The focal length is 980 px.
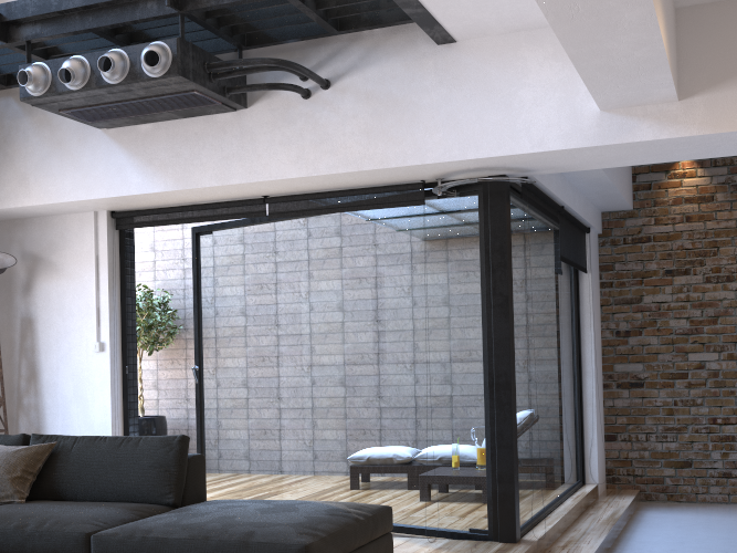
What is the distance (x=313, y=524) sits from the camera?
3.96 meters

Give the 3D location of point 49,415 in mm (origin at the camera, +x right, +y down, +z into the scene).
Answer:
(-2119, 918, 6401)

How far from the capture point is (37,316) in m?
6.49

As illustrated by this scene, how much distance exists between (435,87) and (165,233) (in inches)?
210

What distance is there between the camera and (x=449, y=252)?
18.9ft

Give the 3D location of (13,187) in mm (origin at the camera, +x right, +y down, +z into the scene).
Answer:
(-2219, -556, 6121)

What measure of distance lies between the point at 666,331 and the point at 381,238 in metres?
3.22

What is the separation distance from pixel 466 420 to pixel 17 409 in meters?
3.06

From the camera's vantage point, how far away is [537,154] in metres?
5.02

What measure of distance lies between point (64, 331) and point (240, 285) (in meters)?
1.22

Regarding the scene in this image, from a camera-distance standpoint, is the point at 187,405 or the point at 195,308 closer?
the point at 195,308

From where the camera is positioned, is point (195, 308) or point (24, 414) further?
point (195, 308)

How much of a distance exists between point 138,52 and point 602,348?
4876 millimetres

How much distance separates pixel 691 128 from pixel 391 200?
173 centimetres

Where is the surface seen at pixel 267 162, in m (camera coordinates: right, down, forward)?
(-0.56, -0.63, 5.50)

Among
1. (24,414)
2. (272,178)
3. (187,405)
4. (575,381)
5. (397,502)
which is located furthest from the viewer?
(187,405)

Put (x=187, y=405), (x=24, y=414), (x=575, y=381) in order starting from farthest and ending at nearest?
(x=187, y=405) → (x=575, y=381) → (x=24, y=414)

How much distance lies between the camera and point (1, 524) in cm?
424

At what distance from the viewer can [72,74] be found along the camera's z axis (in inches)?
198

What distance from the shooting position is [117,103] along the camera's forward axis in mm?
5334

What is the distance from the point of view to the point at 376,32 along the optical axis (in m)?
5.32

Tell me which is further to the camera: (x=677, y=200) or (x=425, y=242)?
(x=677, y=200)

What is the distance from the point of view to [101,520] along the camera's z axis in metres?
4.24
